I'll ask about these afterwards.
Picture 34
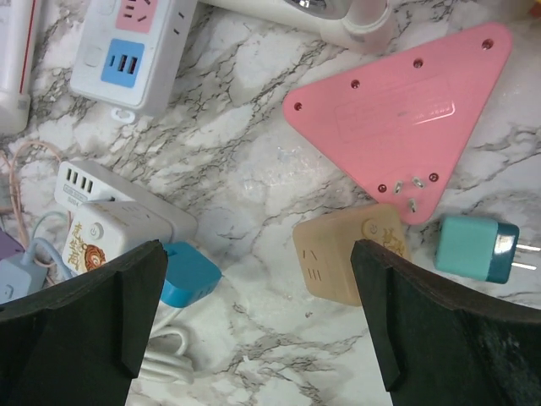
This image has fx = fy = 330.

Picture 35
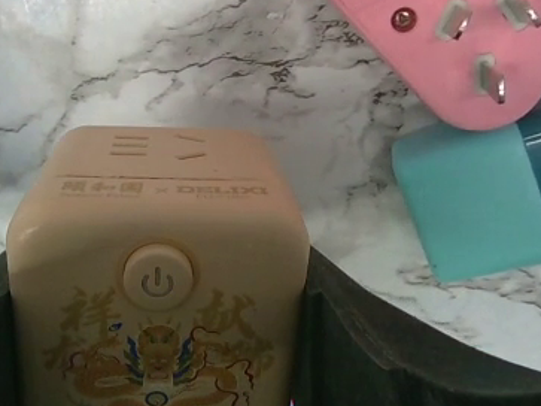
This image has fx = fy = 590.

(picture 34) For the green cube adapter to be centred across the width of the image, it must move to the left.
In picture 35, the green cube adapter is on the right.
